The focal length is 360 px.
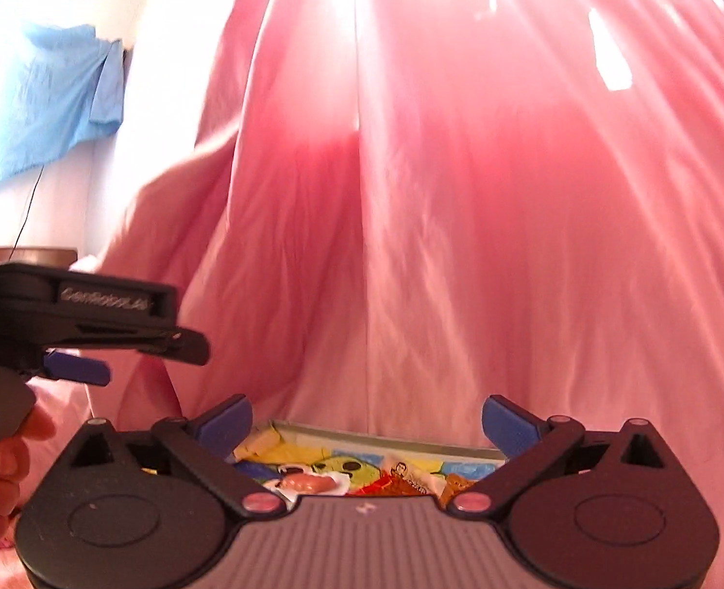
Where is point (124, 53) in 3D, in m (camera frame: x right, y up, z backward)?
(-1.088, 1.118, -1.091)

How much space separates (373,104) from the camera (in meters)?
0.421

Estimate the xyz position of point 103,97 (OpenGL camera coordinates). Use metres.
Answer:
(-1.027, 0.798, -0.991)

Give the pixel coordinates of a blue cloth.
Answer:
(48, 103)

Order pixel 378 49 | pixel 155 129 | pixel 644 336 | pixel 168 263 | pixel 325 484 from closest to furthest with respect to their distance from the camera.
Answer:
pixel 325 484
pixel 644 336
pixel 378 49
pixel 168 263
pixel 155 129

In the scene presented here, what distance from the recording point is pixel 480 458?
373 mm

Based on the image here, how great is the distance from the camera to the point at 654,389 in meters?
0.303

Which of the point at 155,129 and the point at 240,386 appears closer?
the point at 240,386

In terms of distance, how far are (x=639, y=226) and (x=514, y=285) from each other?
19.2 cm

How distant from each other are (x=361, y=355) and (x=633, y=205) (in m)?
0.429

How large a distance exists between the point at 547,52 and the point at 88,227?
158.5 cm

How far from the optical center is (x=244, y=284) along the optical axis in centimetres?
47.9

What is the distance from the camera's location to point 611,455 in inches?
2.41

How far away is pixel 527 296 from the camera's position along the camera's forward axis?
40.9 cm

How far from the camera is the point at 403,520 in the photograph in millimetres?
51

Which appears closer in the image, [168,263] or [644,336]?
[644,336]

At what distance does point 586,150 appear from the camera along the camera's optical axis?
392 millimetres

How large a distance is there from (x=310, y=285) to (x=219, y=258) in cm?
18.2
